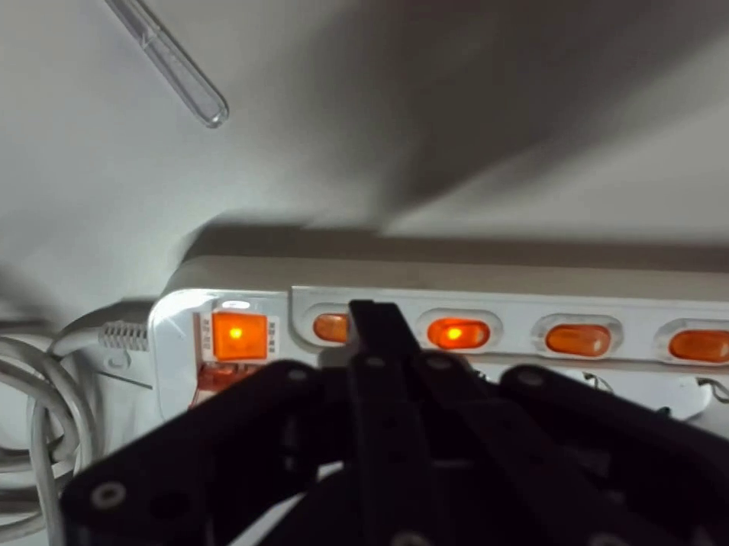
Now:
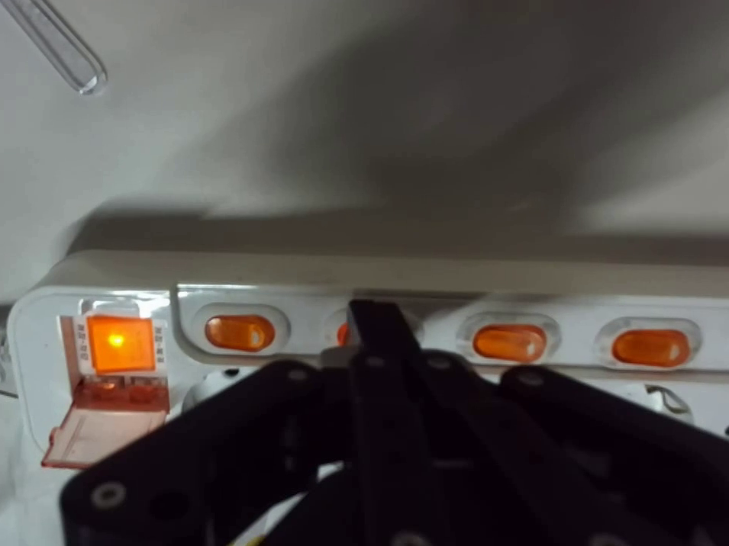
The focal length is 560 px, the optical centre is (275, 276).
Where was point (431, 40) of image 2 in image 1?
[511, 77]
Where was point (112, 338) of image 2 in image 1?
[232, 331]
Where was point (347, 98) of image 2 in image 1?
[435, 127]
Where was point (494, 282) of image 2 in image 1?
[564, 287]
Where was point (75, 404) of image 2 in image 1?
[199, 386]
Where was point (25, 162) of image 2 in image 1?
[153, 181]
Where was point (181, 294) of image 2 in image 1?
[294, 295]
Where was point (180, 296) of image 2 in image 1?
[294, 296]
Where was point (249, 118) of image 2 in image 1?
[348, 143]
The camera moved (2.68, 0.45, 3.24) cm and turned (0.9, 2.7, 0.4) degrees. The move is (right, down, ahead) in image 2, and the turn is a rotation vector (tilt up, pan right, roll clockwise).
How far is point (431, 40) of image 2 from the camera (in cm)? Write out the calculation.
Match in image 1: (511, 77)
Lens distortion: small
Without the rotation = (511, 77) rotated by (-0.9, -2.7, -0.4) degrees = (478, 89)
Shift in y = 89 - 40 = 49 px
Pixels from centre = 89 - 276 = -187 px
Depth = (focal length * move down - pixels from centre * move ahead) / shift = (560 * 0.45 - (-187) * 3.24) / 49 = (252 - (-605.88)) / 49 = 857.88 / 49 = 17.5 cm
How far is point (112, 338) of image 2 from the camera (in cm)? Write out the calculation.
Match in image 1: (232, 331)
Lens distortion: small
Without the rotation = (232, 331) rotated by (-0.9, -2.7, -0.4) degrees = (206, 341)
Shift in x = 206 - 112 = 94 px
Pixels from centre = 206 - 275 = -69 px
Depth = (focal length * move right - pixels from centre * move ahead) / shift = (560 * 2.68 - (-69) * 3.24) / 94 = (1500.8 - (-223.56)) / 94 = 1724.36 / 94 = 18.3 cm
